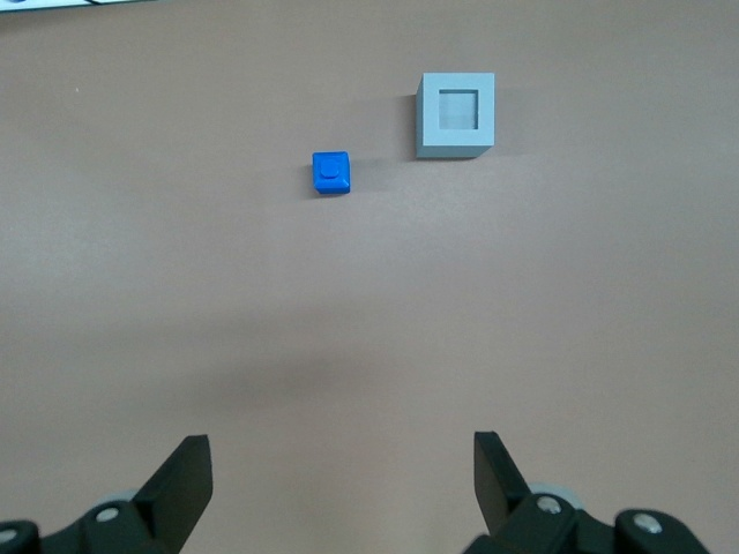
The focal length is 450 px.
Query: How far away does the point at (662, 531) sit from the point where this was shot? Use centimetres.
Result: Roughly 8.8 cm
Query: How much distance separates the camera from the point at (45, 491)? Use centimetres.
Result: Roughly 65.8 cm
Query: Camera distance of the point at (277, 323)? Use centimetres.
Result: Roughly 64.8 cm
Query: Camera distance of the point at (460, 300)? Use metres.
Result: Roughly 0.652 m
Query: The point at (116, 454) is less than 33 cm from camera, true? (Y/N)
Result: N
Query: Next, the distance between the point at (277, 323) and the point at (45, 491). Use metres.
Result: Roughly 0.432 m
